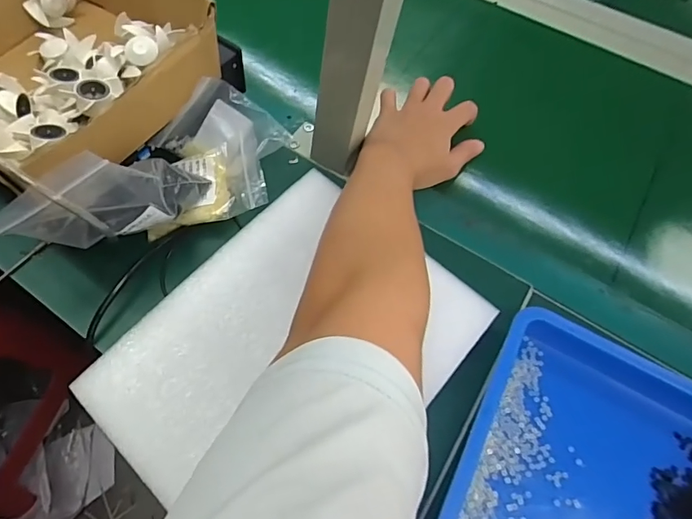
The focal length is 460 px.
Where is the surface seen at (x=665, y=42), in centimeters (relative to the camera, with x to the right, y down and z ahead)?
(35.2, -24.7, 55.7)

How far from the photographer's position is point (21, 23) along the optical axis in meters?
0.370

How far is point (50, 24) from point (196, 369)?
353mm

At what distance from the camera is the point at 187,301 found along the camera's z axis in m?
0.337

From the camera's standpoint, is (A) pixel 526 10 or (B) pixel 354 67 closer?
(B) pixel 354 67

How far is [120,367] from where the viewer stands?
0.311 metres

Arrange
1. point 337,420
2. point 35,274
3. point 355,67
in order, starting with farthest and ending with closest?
point 35,274
point 355,67
point 337,420

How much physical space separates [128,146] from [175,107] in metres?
0.051

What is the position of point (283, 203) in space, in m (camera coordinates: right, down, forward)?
(-0.055, -0.048, 0.382)

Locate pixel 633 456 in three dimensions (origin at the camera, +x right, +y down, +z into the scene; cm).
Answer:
(19.9, 13.8, 37.1)

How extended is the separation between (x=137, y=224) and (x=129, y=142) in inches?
2.71

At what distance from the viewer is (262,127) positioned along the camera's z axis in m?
0.392

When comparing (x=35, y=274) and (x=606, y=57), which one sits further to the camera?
(x=606, y=57)

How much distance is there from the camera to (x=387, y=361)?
0.605 feet

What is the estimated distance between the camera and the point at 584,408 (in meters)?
0.378

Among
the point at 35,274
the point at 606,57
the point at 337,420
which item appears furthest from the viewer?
the point at 606,57

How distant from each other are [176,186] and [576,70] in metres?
0.497

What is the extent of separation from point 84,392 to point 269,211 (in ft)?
0.628

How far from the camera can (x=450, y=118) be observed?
0.458m

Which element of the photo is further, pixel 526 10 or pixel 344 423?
pixel 526 10

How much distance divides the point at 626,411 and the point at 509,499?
11.5cm

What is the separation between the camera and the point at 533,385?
37.8 centimetres

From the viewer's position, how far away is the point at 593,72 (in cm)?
56.2
